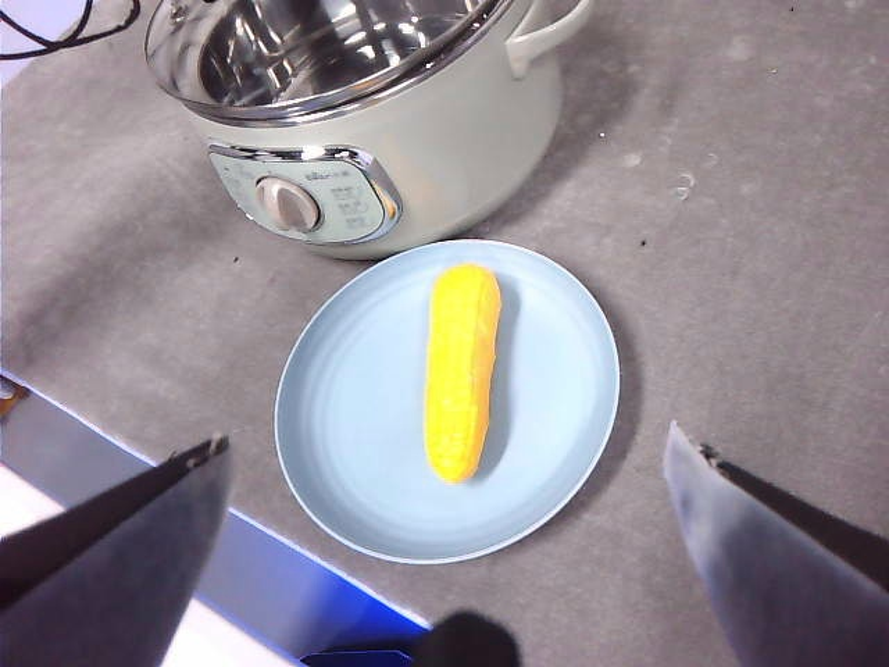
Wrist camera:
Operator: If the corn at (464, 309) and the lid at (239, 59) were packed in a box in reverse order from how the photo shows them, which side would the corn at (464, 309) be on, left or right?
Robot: left
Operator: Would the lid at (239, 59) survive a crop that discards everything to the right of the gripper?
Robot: yes
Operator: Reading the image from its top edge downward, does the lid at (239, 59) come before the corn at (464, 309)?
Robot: yes
